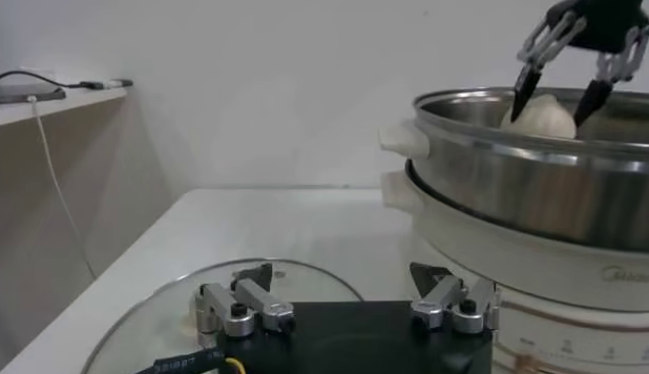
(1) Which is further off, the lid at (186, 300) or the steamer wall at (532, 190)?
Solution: The lid.
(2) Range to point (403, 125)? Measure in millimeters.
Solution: ~351 mm.
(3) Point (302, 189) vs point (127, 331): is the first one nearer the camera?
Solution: No.
